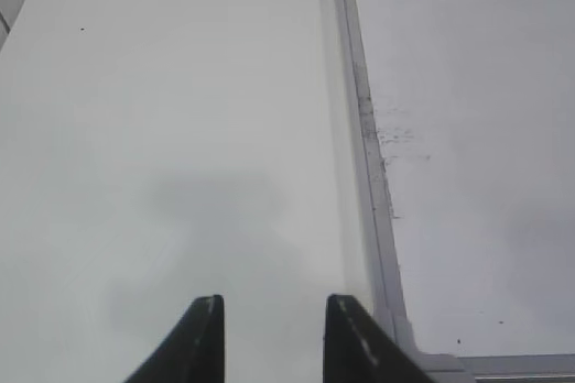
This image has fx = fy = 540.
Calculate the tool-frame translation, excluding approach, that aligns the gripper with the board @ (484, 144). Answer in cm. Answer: right: 15.1 cm / down: 3.0 cm
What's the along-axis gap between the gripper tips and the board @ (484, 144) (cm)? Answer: 27.1 cm
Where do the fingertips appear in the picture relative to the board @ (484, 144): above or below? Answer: below
